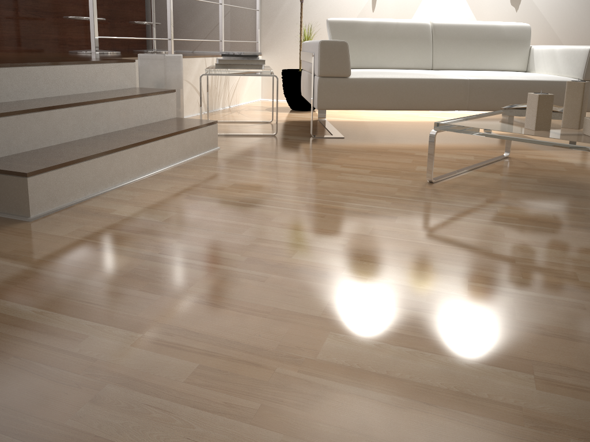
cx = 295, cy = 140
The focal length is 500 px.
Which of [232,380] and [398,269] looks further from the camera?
[398,269]

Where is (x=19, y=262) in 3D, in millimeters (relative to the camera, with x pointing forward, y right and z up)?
(1258, -686, -305)

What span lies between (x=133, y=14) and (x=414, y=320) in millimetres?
4732

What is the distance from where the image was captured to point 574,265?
131cm

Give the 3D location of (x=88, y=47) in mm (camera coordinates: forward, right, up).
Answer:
(4508, -1845, 831)

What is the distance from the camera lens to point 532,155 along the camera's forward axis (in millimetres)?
2671

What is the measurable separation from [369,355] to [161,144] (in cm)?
150

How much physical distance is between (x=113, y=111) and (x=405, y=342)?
172cm

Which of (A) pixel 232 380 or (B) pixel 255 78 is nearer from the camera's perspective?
(A) pixel 232 380

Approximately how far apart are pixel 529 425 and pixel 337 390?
29cm

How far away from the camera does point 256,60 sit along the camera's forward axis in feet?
10.0

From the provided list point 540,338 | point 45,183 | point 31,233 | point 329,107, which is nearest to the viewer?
point 540,338

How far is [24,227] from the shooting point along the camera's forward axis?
4.91 ft

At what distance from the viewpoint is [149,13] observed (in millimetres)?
5308

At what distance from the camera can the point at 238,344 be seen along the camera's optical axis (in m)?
0.93

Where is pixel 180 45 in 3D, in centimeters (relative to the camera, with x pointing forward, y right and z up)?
(525, -119, 99)

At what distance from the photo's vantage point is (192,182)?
2.02 meters

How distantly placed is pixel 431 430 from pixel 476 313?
380 mm

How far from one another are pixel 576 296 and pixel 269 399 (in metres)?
0.77

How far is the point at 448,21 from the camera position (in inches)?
139

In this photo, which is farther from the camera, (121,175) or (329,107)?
(329,107)

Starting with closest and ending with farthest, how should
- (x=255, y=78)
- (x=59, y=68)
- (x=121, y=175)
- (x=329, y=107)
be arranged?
1. (x=121, y=175)
2. (x=59, y=68)
3. (x=329, y=107)
4. (x=255, y=78)

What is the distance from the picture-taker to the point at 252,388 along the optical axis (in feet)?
2.68
